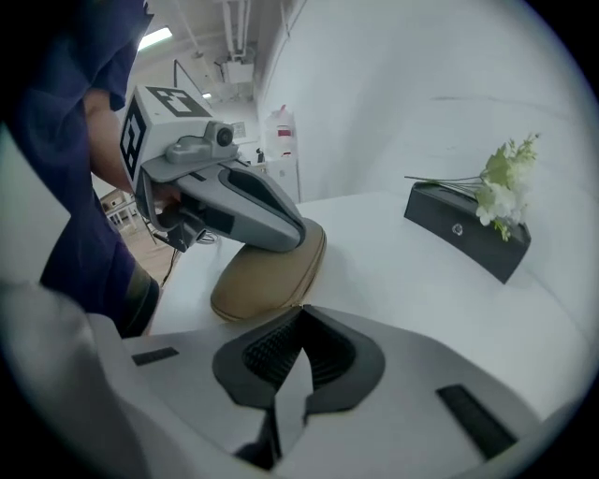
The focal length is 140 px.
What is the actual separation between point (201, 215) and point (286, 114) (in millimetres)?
1513

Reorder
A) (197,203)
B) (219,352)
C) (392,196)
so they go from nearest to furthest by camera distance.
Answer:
(219,352) → (197,203) → (392,196)

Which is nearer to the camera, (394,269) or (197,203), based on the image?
(197,203)

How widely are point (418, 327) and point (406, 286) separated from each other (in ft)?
0.174

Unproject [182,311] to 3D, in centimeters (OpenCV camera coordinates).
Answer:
(-14.9, 9.1, 13.2)

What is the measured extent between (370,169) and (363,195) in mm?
182

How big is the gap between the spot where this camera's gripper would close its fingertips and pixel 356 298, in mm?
77

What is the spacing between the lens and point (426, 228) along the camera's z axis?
0.234 m

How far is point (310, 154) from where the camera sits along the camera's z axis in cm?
102.7

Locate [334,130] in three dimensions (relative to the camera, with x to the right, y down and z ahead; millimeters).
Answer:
(174, -580, 650)

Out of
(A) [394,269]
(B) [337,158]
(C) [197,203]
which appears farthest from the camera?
(B) [337,158]

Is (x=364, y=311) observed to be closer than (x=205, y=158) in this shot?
No

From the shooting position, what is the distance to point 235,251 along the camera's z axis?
0.766 ft

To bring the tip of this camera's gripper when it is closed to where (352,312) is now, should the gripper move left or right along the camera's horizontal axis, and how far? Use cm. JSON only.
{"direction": "right", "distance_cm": 5.8}

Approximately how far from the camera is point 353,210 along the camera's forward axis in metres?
0.335

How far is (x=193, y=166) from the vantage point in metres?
0.083

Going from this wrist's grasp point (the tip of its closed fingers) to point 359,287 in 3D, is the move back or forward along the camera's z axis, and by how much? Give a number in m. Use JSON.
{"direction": "forward", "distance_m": 0.048}

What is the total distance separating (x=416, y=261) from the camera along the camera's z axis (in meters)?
0.174

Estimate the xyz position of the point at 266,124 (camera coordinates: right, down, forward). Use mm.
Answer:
(-339, -1062, 1106)

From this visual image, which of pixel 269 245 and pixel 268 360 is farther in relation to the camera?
pixel 269 245

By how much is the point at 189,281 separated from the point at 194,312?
0.203 ft

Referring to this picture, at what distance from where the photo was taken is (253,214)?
9.1 centimetres

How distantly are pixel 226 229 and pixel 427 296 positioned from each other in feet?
0.712

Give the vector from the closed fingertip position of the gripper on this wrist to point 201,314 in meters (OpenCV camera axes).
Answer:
(-0.109, 0.036, 0.025)

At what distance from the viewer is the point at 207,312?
0.136 metres

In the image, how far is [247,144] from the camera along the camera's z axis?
4.213 m

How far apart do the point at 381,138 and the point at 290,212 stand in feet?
1.742
